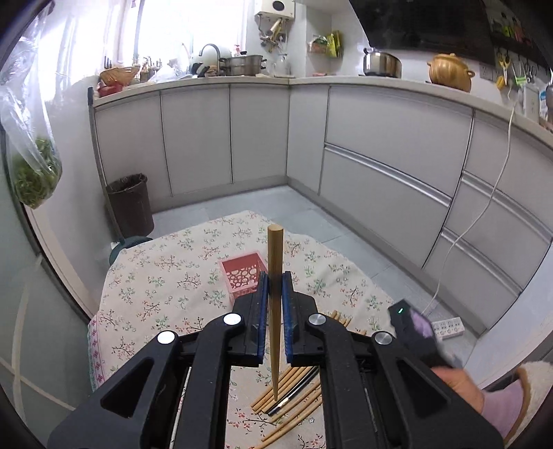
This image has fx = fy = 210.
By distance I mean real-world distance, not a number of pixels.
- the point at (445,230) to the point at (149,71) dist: 206.5 cm
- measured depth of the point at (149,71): 109.9 cm
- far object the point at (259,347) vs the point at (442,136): the point at (442,136)
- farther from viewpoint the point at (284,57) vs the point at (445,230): the point at (284,57)
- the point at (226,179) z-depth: 133.5 cm
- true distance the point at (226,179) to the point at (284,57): 120.9 cm
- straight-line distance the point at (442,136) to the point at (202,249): 83.9 cm
